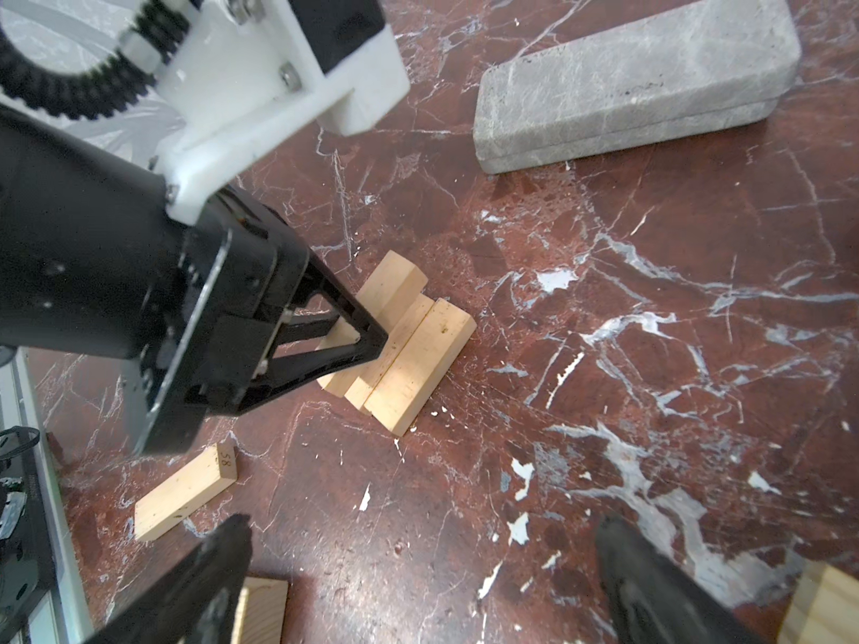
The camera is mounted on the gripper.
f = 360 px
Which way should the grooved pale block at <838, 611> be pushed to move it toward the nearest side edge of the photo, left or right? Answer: Right
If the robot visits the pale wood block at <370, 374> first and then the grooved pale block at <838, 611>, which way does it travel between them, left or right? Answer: Right
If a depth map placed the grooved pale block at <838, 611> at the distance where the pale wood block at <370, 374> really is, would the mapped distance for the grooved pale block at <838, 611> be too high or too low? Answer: Too high
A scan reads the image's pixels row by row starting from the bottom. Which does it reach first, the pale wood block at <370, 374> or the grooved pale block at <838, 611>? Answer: The grooved pale block
